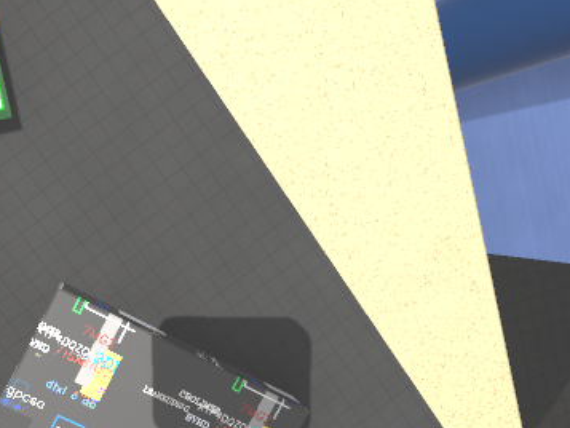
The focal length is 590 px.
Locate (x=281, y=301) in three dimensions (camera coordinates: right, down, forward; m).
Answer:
(-0.003, 0.038, 0.255)

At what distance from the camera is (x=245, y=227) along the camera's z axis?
0.816 feet

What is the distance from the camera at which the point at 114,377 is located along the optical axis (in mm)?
211

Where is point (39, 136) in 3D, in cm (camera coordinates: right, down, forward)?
(-9.7, -3.1, 22.0)

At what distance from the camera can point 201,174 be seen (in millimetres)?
242

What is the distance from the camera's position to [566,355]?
42.01 inches

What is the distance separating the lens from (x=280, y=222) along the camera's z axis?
254 millimetres

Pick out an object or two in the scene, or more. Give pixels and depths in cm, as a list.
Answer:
- box (147, 411): 21.5 cm

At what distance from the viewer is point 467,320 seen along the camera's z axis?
284mm

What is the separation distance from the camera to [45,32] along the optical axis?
221mm

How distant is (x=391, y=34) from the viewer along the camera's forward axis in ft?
0.882
